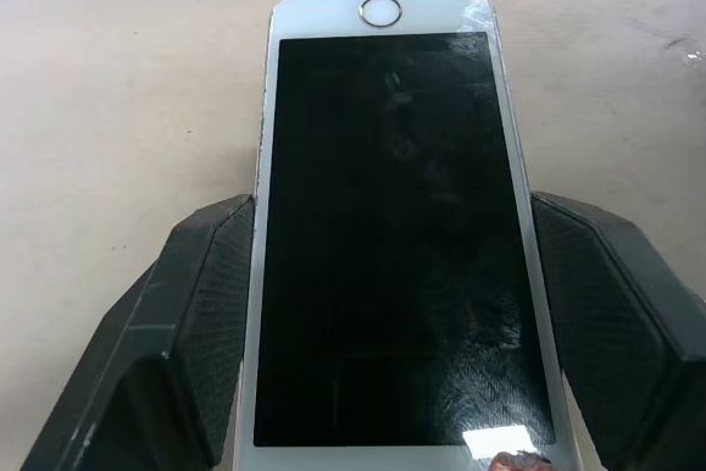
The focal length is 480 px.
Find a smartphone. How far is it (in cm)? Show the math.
Position in the image: (383, 223)
Opposite edges: (254, 233), (535, 233)
Apparent size = 535 - 254 = 281 px
Actual size ~ 5.5 cm
Distance from the camera = focal length * actual size / apparent size = 480 * 5.5 / 281 = 9.4 cm
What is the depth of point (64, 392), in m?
0.057
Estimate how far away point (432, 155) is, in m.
0.103
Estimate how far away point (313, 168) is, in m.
0.102
